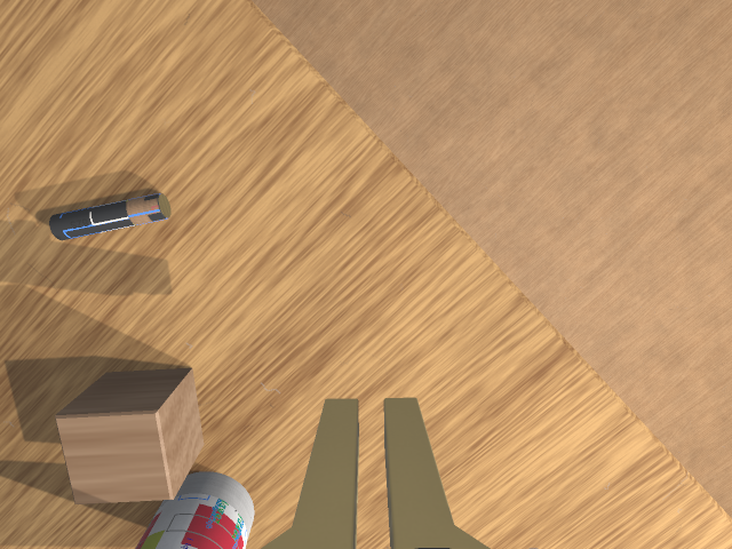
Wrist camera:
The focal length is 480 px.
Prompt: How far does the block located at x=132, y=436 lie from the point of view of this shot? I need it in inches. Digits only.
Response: 6.9

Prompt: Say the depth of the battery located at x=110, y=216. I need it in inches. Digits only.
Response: 7.2

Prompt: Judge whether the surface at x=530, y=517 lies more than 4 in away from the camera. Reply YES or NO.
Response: YES

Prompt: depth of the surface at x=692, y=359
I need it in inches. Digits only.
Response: 44.5

